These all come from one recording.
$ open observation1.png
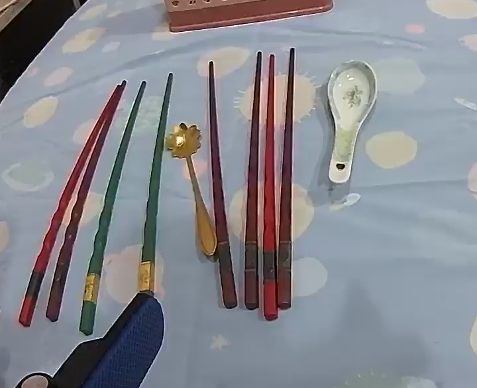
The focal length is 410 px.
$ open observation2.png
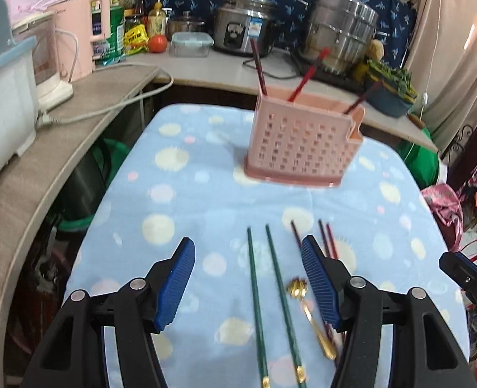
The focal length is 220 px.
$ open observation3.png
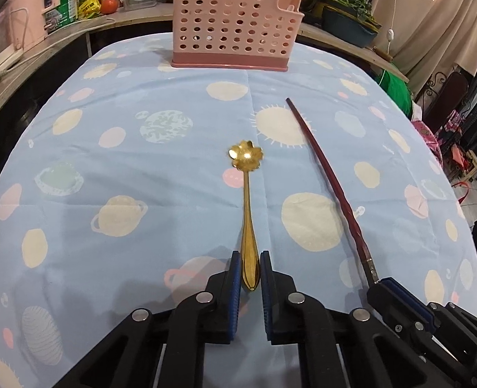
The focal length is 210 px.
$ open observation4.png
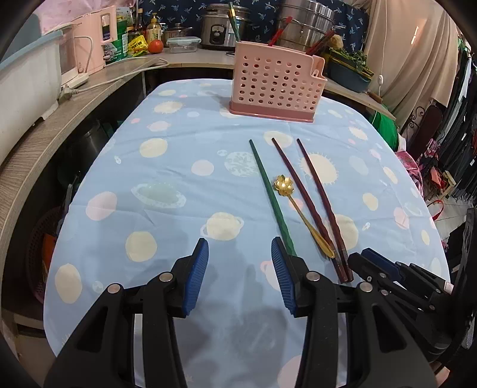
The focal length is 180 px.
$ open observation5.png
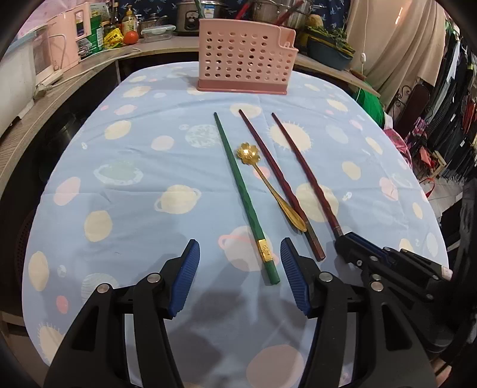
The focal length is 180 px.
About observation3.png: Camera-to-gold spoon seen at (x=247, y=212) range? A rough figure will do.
151 millimetres

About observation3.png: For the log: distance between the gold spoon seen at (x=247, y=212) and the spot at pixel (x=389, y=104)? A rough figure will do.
403 millimetres

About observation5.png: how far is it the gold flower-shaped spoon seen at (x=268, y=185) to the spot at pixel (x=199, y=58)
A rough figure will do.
261 millimetres

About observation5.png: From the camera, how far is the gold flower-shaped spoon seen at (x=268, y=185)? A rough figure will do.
194 millimetres

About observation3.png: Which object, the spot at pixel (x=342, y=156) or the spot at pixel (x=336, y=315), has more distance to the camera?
the spot at pixel (x=342, y=156)

